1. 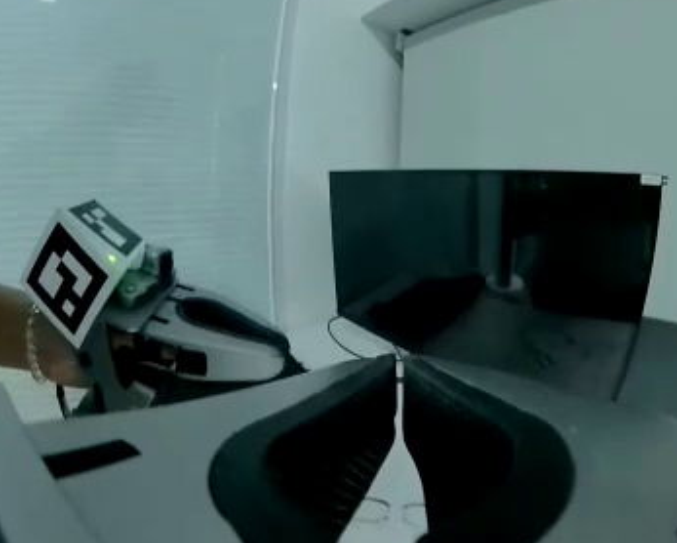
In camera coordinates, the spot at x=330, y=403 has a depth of 8 centimetres.
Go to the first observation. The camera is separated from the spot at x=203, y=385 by 21 centimetres.
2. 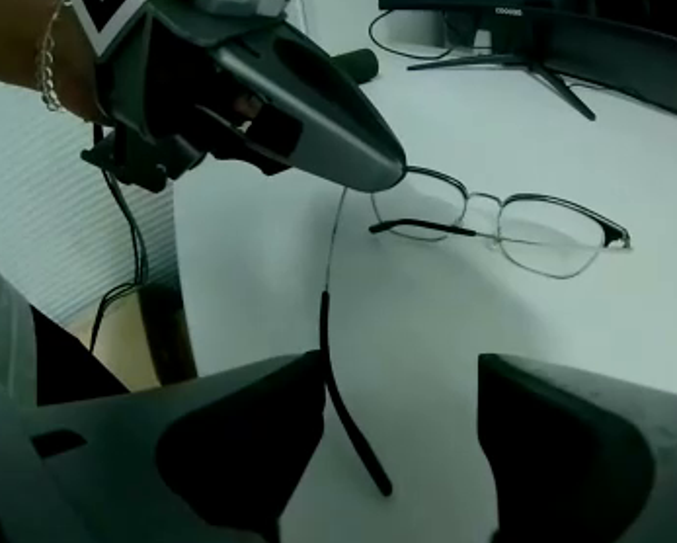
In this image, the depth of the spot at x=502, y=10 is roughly 28 centimetres.
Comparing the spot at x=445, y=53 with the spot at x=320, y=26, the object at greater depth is the spot at x=320, y=26.
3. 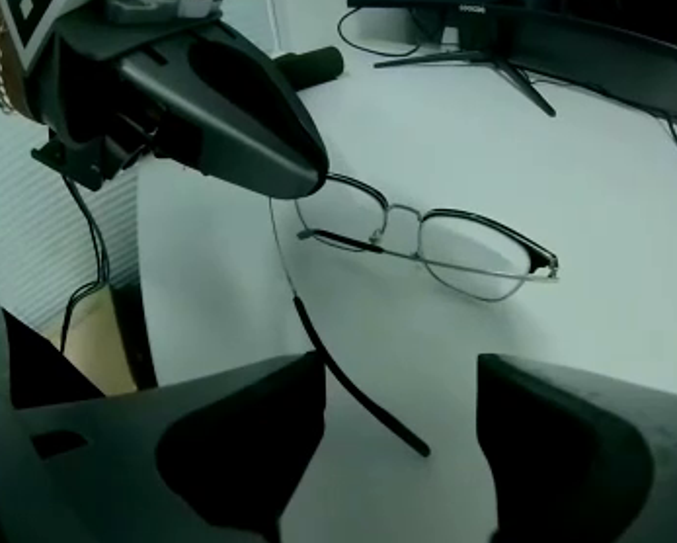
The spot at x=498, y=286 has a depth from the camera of 16 centimetres.
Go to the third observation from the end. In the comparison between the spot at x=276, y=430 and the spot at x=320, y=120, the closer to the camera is the spot at x=276, y=430.
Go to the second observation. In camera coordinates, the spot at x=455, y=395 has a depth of 13 centimetres.
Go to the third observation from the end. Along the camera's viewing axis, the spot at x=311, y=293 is 99 centimetres out.
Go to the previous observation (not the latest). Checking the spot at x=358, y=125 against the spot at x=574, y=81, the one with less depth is the spot at x=358, y=125.
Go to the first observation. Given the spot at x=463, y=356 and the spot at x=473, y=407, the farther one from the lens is the spot at x=463, y=356.
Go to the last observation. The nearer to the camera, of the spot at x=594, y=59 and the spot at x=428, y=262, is the spot at x=428, y=262.
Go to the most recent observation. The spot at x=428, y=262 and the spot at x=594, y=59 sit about 45 centimetres from each other.
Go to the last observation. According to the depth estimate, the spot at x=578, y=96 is 29 centimetres from the camera.
